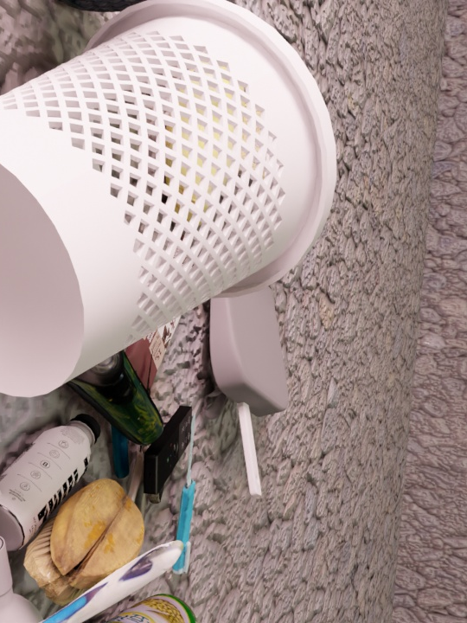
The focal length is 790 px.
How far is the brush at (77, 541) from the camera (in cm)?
54.3
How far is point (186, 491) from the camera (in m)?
0.767
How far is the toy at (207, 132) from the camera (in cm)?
70.3
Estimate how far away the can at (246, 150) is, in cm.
76.2
